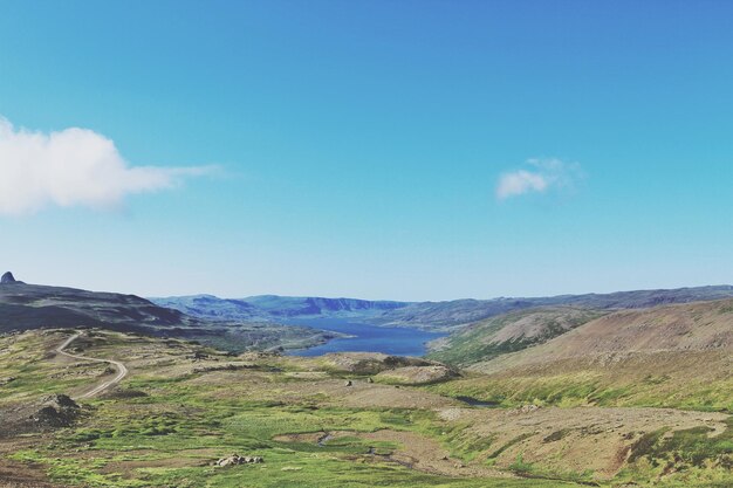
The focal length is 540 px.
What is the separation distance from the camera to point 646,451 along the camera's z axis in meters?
74.2

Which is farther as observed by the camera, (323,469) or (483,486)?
(323,469)

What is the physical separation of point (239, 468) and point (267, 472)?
5.27 m

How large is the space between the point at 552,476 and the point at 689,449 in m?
18.5

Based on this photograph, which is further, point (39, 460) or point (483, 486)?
point (39, 460)

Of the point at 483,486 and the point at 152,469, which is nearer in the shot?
the point at 483,486

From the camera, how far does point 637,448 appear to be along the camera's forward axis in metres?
75.6

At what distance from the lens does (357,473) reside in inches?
2918

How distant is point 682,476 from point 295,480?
48.4 meters

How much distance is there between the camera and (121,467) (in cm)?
7700

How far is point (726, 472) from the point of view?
6300cm

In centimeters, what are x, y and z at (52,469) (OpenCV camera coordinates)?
(-4311, 3099, 7338)

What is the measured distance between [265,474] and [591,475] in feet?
149

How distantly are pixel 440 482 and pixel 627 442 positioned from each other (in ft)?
101

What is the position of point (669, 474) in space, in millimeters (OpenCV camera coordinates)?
(38149, 29073, 67438)

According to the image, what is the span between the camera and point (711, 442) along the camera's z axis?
70188 millimetres

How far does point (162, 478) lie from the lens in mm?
70438

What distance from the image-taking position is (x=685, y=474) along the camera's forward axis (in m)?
65.9

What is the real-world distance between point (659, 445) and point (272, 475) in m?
53.7

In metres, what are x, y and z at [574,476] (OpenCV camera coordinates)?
(29.55, 33.12, 76.06)

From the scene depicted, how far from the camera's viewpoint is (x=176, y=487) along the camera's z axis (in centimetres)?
6644
